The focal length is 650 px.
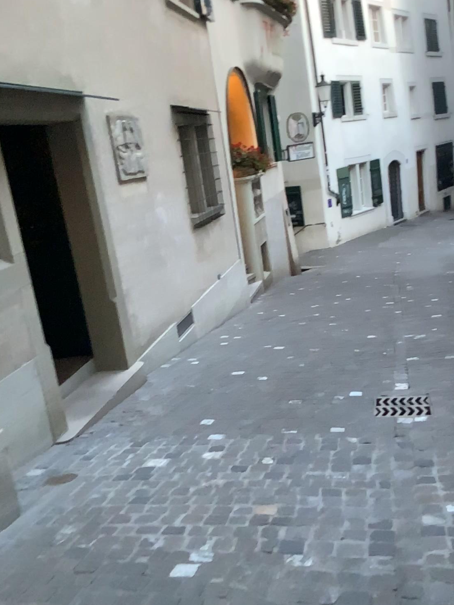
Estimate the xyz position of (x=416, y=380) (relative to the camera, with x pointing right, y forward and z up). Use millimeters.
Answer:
(1425, 4855, -583)

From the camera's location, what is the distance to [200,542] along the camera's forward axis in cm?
274

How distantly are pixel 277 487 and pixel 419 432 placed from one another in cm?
107

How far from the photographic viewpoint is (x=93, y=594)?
7.90ft

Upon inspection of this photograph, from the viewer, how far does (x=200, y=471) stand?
355cm

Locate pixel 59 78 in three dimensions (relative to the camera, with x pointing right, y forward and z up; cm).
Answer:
(-125, 492, 167)

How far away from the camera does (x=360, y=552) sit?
2553mm

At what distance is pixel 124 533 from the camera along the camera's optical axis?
9.48ft

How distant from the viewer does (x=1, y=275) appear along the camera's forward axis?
395 centimetres

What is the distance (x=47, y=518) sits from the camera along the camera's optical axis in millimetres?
3126

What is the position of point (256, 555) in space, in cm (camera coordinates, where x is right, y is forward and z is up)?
(12, 260, -101)

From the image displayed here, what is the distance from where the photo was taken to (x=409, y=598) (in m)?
2.22

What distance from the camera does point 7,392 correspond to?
392 cm
